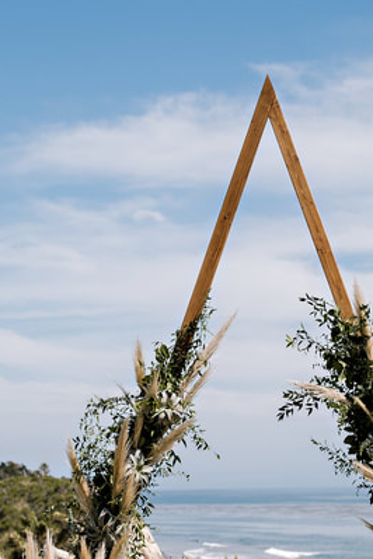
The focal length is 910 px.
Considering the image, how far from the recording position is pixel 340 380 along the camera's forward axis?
6458 mm

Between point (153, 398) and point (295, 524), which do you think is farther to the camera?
point (295, 524)

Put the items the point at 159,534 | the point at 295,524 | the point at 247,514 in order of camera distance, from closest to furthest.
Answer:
the point at 159,534 → the point at 295,524 → the point at 247,514

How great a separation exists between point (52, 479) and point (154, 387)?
21853 mm

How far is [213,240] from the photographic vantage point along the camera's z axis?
22.2 feet

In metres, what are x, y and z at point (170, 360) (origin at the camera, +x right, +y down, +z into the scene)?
(-0.12, 0.60, 6.65)

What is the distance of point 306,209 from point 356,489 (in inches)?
82.8

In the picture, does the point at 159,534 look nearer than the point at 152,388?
No

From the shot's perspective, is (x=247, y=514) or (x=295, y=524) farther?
(x=247, y=514)

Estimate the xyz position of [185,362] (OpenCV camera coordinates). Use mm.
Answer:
(-3, 615, 6705)

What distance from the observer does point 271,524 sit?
59565mm

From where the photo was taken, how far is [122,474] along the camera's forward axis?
632 cm

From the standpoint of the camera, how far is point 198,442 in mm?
6513

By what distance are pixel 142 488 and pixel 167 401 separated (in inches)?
25.6

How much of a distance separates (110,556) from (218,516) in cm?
6823

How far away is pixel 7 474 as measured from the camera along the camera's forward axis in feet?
103

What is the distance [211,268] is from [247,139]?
1.03 meters

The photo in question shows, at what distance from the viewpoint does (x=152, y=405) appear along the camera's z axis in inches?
257

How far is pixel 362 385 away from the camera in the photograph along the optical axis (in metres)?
6.37

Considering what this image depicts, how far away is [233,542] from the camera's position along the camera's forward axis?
4412cm

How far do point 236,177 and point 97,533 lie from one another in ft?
9.18

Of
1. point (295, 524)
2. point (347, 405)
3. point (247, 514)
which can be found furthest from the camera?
point (247, 514)

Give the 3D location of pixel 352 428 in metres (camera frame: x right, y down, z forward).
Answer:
(1.18, 1.06, 6.37)
